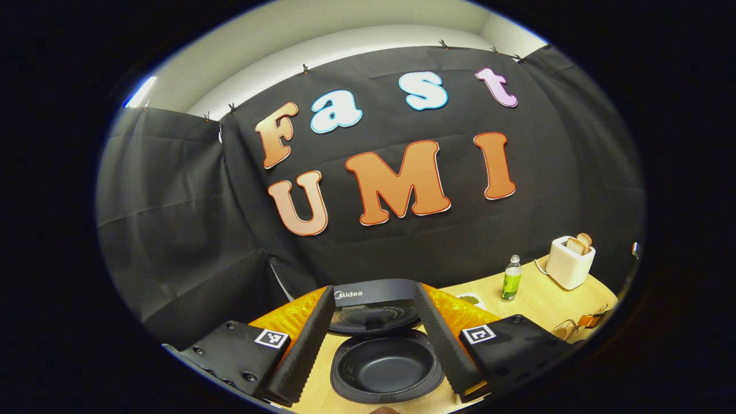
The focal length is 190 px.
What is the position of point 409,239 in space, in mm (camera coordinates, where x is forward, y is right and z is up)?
(708, 164, -148)

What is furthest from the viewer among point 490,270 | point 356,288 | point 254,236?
point 254,236

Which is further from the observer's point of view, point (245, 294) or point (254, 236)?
point (254, 236)

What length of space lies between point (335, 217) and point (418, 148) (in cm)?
46.1

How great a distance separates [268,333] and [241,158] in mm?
1118

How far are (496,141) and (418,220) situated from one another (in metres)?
0.484

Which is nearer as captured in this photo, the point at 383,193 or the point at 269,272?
the point at 383,193

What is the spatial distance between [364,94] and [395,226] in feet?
2.134

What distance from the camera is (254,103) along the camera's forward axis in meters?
0.783

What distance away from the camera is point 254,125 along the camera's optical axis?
0.799 m

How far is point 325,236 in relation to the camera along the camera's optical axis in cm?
81.3

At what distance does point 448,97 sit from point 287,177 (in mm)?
813

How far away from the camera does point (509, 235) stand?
591mm

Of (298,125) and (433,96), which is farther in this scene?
(298,125)

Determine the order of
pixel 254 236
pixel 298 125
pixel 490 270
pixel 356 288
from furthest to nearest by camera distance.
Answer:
1. pixel 254 236
2. pixel 298 125
3. pixel 490 270
4. pixel 356 288

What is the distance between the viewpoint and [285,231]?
93.2 cm

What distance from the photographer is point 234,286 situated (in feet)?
2.050

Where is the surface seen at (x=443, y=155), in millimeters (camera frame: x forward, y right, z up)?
(611, 275, 214)

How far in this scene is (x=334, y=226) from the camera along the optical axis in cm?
78.6

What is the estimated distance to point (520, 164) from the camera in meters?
0.533

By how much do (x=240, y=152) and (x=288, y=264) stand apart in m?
0.811

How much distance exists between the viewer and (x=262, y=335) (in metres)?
0.056

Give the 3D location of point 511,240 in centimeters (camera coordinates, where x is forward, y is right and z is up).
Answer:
(59.2, 60.5, -15.8)
